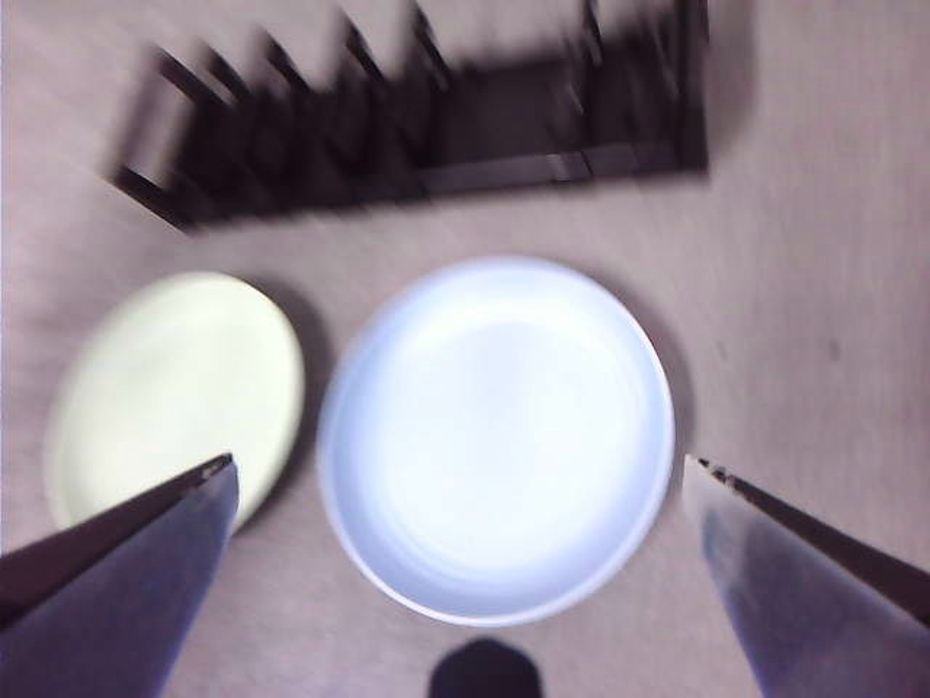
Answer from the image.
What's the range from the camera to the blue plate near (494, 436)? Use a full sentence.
Measured from the camera, the blue plate near (494, 436) is 37.9cm away.
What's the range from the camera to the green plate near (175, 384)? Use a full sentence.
Measured from the camera, the green plate near (175, 384) is 47.6cm away.
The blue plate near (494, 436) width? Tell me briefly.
The breadth of the blue plate near (494, 436) is about 21.1cm.
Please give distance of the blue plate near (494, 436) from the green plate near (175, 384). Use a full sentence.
A string stretched from the blue plate near (494, 436) to the green plate near (175, 384) would measure 25.0cm.
